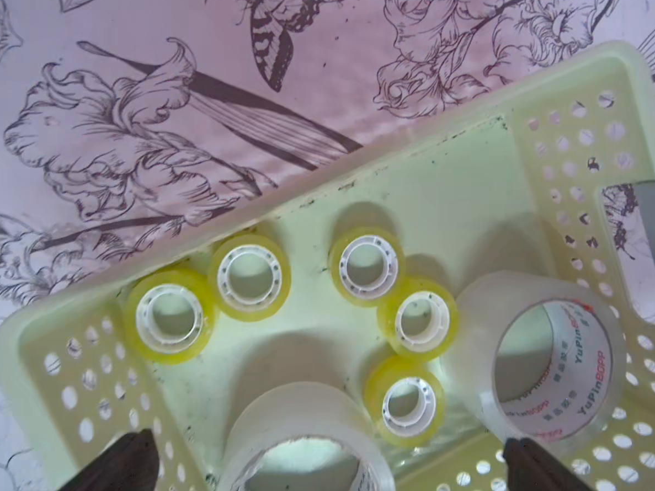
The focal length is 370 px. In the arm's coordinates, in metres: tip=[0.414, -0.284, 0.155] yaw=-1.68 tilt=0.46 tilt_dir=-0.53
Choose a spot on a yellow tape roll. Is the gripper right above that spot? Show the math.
Yellow tape roll: at (250, 304)
Where the gripper would land: (286, 321)
Offset right in the image ~ -0.022 m
Offset up in the image ~ 0.014 m
Image right, in the arm's axes = (cos(yaw), sin(yaw)) = (cos(-1.68), sin(-1.68)) = (-0.109, -0.994)
Image up, in the arm's axes = (-sin(yaw), cos(yaw)) = (0.994, -0.109)
Move = offset right * image right + offset up * image up = -0.022 * (-0.109, -0.994) + 0.014 * (0.994, -0.109) = (0.016, 0.020) m
Goal = tip + move = (0.414, -0.284) + (0.016, 0.020) = (0.430, -0.264) m
Length of the move = sqrt(0.016**2 + 0.020**2) = 0.026 m
Lined up (within 0.02 m)? 0.026 >= 0.02, so no
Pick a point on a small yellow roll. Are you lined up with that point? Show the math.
Small yellow roll: at (400, 375)
Where the gripper would land: (286, 321)
Offset right in the image ~ 0.069 m
Offset up in the image ~ -0.032 m
Image right, in the arm's axes = (cos(yaw), sin(yaw)) = (cos(-1.68), sin(-1.68)) = (-0.109, -0.994)
Image up, in the arm's axes = (-sin(yaw), cos(yaw)) = (0.994, -0.109)
Move = offset right * image right + offset up * image up = 0.069 * (-0.109, -0.994) + (-0.032) * (0.994, -0.109) = (-0.039, -0.065) m
Goal = tip + move = (0.414, -0.284) + (-0.039, -0.065) = (0.375, -0.349) m
Length of the move = sqrt((-0.039)**2 + (-0.065)**2) = 0.076 m
Lined up (within 0.02 m)? 0.076 >= 0.02, so no
